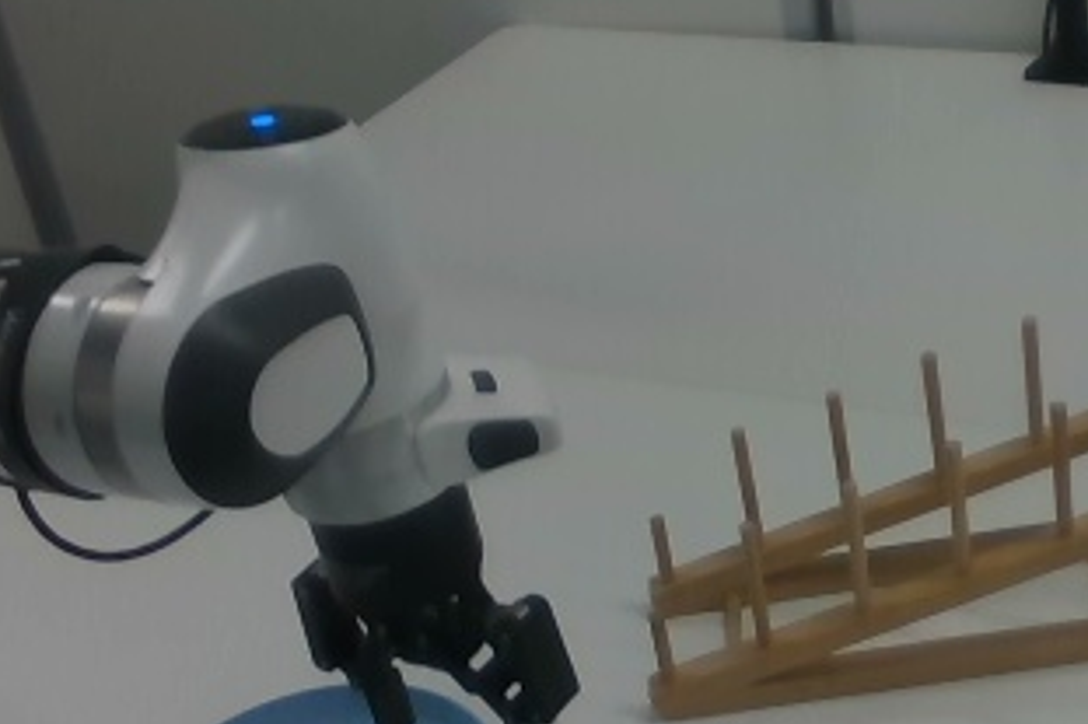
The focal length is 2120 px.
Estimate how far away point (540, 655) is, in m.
0.996
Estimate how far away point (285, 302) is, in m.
0.842
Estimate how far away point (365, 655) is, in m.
1.041
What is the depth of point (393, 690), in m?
1.084
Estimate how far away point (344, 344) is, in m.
0.867
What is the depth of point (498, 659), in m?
1.021
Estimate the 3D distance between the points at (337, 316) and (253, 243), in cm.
4.4
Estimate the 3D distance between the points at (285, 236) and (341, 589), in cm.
19.5
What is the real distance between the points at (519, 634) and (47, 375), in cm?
25.0
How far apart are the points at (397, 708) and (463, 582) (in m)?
0.128
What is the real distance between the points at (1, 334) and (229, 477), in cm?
11.2
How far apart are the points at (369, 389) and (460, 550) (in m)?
0.103
